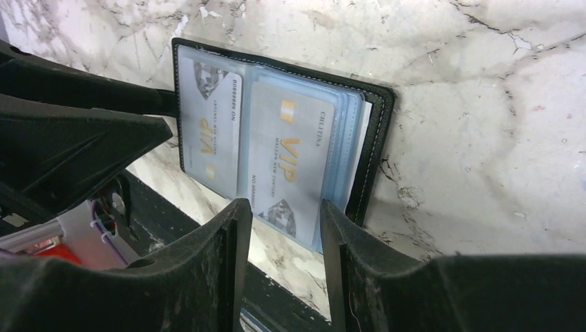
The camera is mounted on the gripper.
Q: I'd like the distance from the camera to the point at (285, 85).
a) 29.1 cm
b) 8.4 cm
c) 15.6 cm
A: c)
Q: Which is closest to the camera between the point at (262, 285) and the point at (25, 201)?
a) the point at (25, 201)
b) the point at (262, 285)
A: a)
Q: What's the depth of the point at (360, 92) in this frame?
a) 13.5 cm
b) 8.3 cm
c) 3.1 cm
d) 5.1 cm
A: a)
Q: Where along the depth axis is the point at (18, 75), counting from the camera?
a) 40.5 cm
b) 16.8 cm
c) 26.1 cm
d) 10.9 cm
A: b)
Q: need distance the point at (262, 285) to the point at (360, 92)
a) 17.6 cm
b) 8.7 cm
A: a)
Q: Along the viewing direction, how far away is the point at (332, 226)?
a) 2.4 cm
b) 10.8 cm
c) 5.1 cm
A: b)
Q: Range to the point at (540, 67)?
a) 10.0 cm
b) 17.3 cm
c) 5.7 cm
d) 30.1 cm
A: a)
